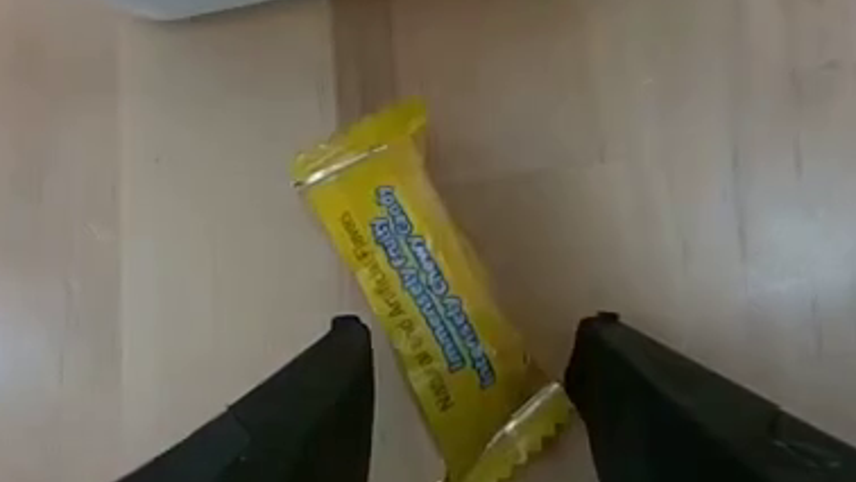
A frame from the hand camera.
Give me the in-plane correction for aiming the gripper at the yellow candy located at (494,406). About 0.1in right and 0.2in down.
